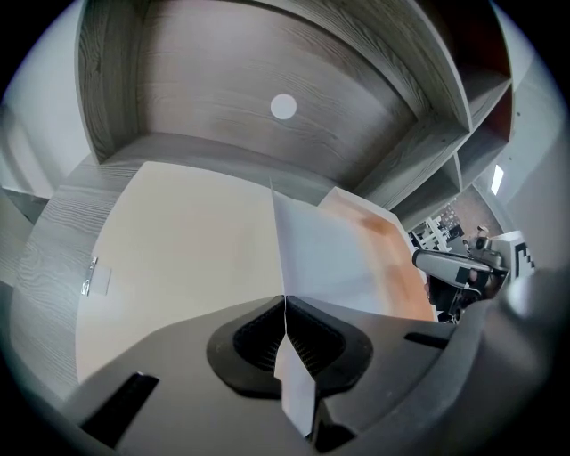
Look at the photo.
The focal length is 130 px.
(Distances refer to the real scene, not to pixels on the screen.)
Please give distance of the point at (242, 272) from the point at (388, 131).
43.3 cm
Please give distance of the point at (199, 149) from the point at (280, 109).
17.4 cm
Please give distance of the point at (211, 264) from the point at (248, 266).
4.2 cm
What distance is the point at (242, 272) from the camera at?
14.1 cm
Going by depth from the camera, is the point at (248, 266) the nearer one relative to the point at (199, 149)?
Yes
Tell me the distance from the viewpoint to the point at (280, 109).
21.2 cm
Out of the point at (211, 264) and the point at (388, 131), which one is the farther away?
The point at (388, 131)
